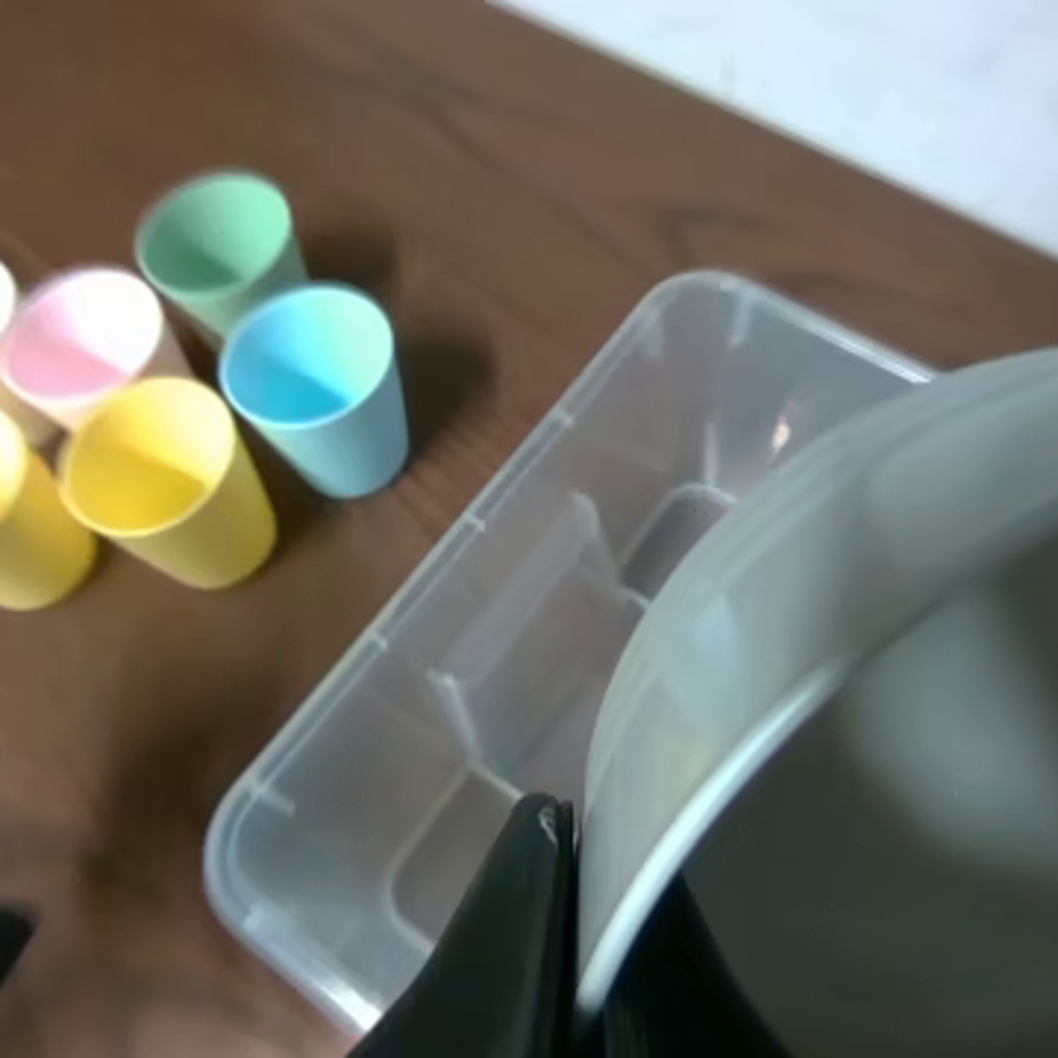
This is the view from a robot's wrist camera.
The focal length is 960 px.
How far off is the blue cup @ (x=307, y=362) from the teal plastic cup @ (x=216, y=245) in centimeters? Round it. Digits only. -> 9
Quick check: width of the teal plastic cup @ (x=216, y=245) in centimeters? Round it. Digits only. -> 7
What gripper opening do I need for the blue cup @ (x=307, y=362) in centimeters? Round it. Digits only. -> 9
